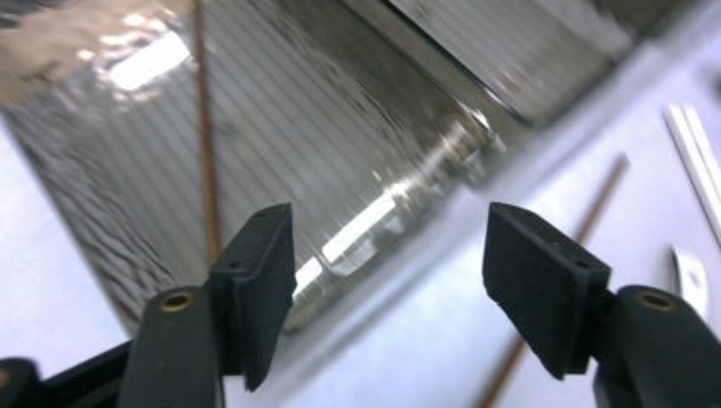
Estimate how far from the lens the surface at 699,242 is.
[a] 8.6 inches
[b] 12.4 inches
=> a
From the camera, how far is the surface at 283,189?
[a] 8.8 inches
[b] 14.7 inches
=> a
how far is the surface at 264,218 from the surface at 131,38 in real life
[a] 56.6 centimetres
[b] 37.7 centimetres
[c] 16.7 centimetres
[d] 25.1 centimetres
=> d
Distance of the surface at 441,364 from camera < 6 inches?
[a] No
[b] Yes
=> a
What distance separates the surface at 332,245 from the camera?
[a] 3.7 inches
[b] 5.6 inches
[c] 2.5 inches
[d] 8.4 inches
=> d
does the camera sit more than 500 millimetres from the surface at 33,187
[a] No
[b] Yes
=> a
